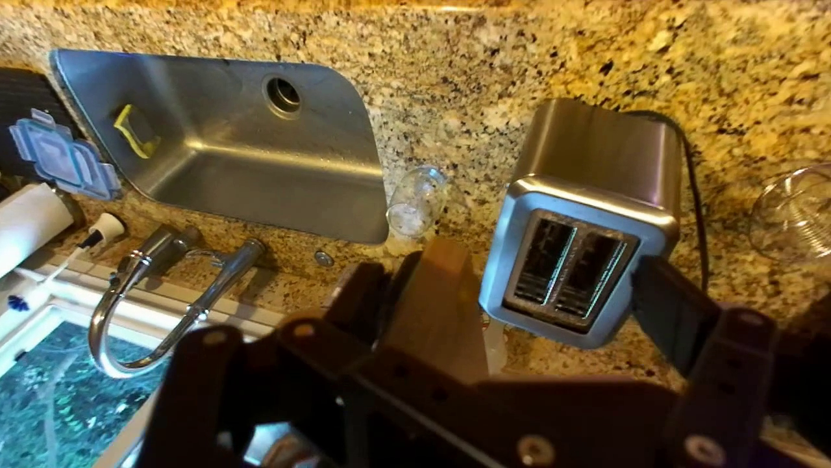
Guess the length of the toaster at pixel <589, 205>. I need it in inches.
12.3 inches
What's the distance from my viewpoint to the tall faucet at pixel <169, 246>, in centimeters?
121.1 centimeters
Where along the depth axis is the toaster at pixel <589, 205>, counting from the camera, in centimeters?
50.8 centimeters
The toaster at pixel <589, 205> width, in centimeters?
18.4 centimeters
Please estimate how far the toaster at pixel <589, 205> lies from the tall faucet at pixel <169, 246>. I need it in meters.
1.079 meters
